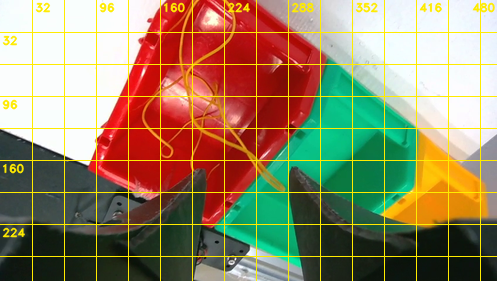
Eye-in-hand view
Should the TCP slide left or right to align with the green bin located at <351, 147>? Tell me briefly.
The green bin located at <351, 147>? right.

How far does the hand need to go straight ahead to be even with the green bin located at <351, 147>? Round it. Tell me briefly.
10 cm from the fingertips.

